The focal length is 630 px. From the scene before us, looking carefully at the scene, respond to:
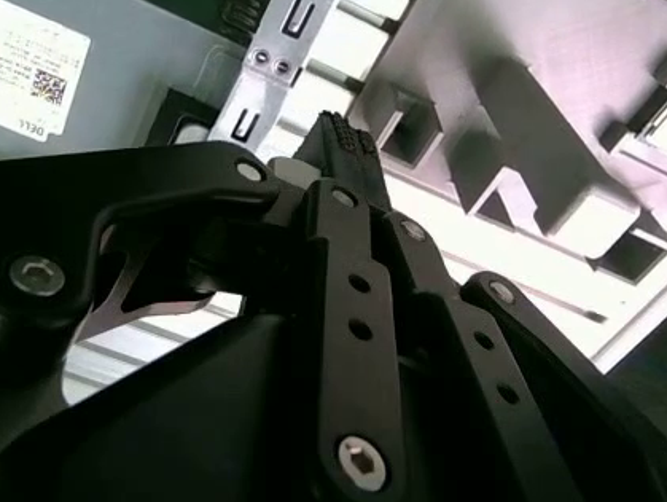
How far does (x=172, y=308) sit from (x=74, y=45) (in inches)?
4.61

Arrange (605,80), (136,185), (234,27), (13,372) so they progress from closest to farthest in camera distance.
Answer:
(13,372) < (136,185) < (234,27) < (605,80)

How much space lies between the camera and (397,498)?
0.065 meters

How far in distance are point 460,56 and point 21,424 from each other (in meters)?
0.326

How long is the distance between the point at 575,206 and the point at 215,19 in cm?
14.9

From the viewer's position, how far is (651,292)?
0.470 meters

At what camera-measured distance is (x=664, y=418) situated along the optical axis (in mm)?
1926

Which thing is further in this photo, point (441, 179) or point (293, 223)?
point (441, 179)

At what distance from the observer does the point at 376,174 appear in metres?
0.148

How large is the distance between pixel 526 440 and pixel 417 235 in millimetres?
56

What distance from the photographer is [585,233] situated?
252 millimetres

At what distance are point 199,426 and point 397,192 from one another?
1.156 feet

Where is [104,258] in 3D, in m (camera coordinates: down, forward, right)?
(0.001, 0.095, -0.035)

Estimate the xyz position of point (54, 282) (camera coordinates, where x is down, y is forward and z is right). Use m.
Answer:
(0.004, 0.073, -0.033)

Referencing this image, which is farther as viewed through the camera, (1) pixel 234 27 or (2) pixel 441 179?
(2) pixel 441 179

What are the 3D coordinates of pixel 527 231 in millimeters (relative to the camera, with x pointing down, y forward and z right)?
(-14, 434, 130)

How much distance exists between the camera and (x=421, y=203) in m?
0.418

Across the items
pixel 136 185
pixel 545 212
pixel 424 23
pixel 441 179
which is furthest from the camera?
pixel 441 179

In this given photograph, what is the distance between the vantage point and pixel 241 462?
0.223 feet

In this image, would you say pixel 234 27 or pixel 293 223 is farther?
pixel 234 27

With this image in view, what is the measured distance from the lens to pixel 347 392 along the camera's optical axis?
7.4cm

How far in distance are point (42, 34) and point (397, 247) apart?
0.137 metres

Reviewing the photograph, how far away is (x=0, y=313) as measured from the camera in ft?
0.219
